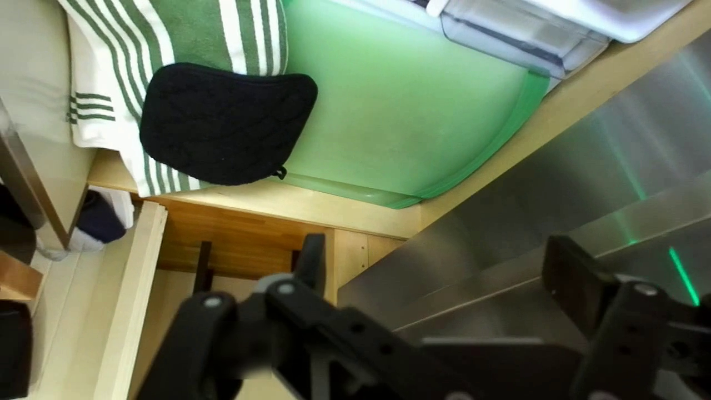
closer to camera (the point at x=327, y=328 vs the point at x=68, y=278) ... point at x=327, y=328
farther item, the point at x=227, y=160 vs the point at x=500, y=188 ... point at x=227, y=160
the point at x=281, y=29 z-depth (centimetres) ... 33.4
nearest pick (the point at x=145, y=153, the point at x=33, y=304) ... point at x=145, y=153
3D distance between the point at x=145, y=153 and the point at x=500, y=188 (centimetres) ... 37.7
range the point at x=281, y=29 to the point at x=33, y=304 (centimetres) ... 169.9
